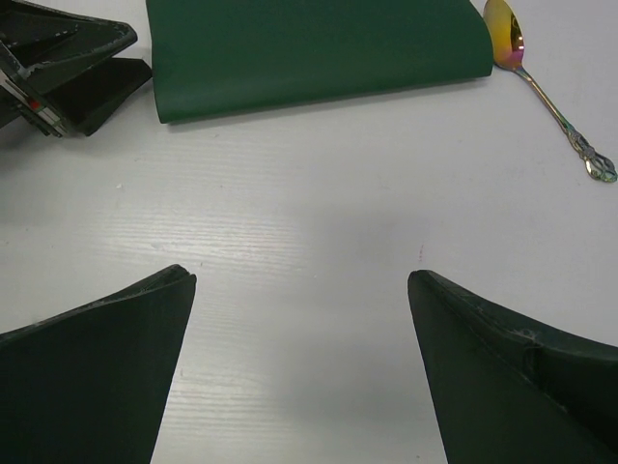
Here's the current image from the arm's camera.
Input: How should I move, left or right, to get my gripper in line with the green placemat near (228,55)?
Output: Left
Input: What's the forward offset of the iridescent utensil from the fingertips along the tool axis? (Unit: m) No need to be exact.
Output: About 0.28 meters
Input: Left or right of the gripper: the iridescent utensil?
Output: Right
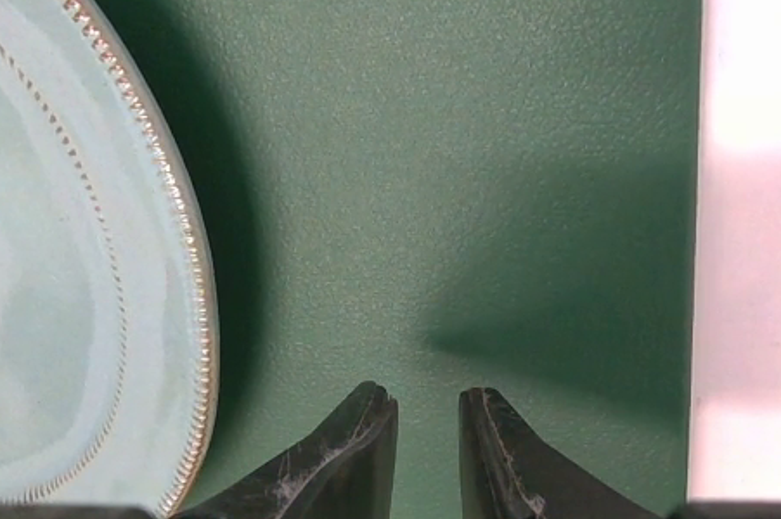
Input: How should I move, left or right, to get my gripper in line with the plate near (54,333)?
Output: Left
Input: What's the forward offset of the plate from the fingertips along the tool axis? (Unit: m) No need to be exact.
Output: About 0.03 meters
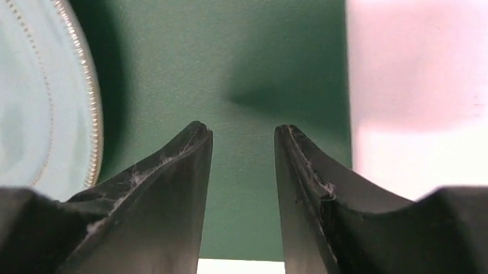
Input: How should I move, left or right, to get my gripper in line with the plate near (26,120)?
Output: Left
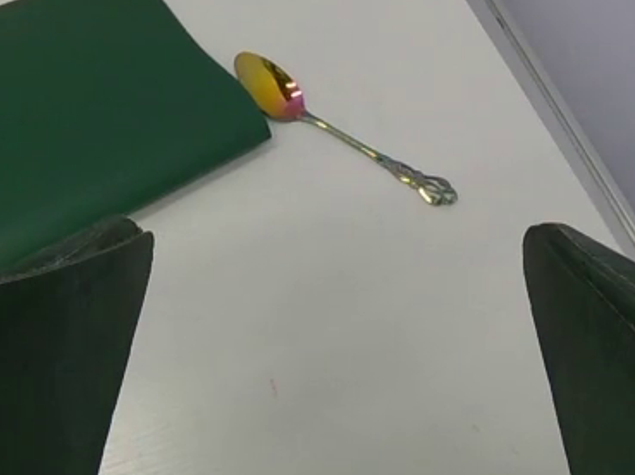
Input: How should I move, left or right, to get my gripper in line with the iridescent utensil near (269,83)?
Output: Left
